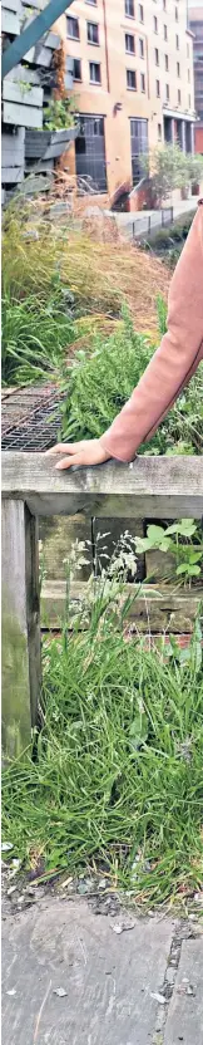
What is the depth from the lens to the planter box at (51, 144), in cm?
482.0
